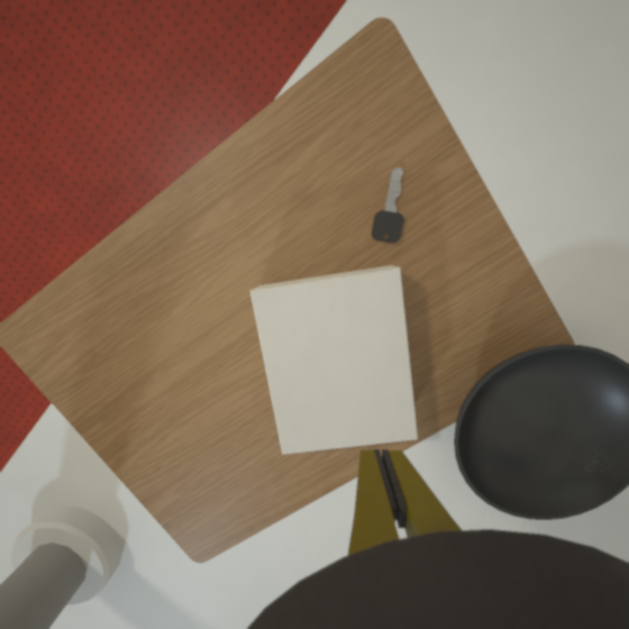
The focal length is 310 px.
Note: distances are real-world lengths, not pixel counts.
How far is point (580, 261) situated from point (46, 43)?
129.4cm

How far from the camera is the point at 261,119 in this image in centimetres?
21.6

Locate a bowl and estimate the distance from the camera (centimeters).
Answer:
(547, 432), 24.8 centimeters

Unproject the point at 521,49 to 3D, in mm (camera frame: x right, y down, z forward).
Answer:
(133, -170, 201)

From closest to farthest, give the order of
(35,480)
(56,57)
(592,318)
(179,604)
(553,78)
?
1. (553,78)
2. (592,318)
3. (35,480)
4. (179,604)
5. (56,57)

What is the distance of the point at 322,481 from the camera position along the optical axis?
27.1 centimetres

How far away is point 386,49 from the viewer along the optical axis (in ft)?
0.670

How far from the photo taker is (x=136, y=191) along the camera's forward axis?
903mm

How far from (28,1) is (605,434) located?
1452mm

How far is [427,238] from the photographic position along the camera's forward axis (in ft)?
0.744

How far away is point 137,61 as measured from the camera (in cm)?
83.5

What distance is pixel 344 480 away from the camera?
27.0cm

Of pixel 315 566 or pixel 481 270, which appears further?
pixel 315 566

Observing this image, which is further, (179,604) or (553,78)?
(179,604)

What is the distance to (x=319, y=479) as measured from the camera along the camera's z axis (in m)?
0.271

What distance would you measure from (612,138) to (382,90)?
0.157m

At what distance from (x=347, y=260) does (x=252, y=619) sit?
0.358 metres

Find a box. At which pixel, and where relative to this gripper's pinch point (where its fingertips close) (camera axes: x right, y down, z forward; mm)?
(337, 359), offset (-10, -25, 91)

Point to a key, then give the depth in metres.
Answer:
[390, 215], 0.222 metres

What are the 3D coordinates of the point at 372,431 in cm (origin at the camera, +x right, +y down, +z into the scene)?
(4.1, 8.4, 22.4)
